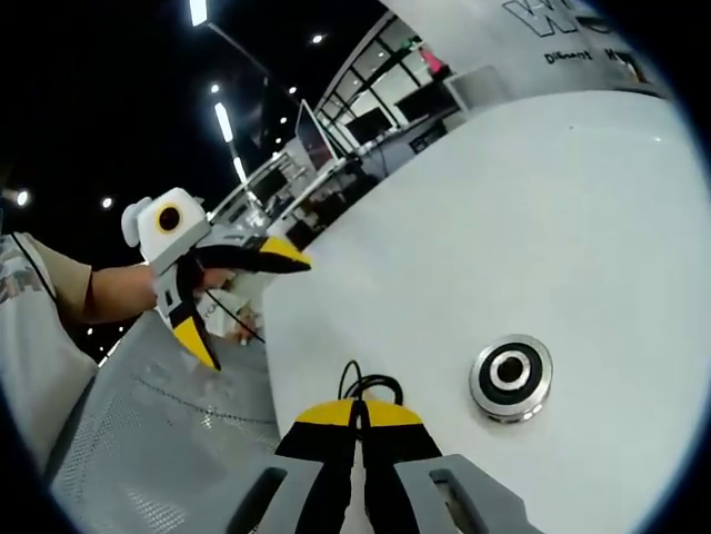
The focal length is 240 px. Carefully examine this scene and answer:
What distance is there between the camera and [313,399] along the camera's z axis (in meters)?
0.18

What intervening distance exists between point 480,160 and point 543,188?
18.5 centimetres

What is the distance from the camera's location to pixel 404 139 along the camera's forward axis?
167.1cm

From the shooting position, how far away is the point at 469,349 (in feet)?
0.42

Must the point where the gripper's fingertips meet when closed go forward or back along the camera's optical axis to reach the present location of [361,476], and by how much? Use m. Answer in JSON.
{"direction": "back", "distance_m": 0.021}

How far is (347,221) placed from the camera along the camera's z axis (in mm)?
519

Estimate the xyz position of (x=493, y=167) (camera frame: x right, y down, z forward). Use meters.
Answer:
(0.203, -0.172, 0.279)

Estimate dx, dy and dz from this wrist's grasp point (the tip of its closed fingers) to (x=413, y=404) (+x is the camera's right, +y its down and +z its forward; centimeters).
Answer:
(3.0, 1.2, 0.0)

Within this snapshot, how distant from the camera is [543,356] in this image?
7.8cm

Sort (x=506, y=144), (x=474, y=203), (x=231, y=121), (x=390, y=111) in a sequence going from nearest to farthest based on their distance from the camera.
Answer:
(x=474, y=203), (x=506, y=144), (x=231, y=121), (x=390, y=111)

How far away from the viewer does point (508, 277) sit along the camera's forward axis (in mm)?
146

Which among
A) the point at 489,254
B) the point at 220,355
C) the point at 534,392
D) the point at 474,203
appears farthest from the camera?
the point at 220,355

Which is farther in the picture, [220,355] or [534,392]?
[220,355]

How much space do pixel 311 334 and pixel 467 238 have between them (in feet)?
0.64

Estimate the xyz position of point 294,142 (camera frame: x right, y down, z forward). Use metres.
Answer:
(-1.312, -2.885, 4.130)

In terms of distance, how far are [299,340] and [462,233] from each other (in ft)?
0.71

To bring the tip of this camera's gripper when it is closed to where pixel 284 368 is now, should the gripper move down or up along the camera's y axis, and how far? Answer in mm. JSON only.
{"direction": "down", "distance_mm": 34}

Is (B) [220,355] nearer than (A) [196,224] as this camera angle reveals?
No

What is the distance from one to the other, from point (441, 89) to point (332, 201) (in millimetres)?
2088

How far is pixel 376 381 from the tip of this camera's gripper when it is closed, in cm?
3.2

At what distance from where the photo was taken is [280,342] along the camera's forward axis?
11.54 inches

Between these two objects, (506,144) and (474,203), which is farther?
(506,144)

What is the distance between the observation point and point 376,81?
274.1 cm

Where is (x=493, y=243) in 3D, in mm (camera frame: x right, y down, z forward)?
(118, -34, 179)

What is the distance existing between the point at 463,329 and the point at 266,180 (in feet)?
11.89

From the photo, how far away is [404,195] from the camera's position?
0.42m

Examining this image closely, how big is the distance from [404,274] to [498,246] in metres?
0.10
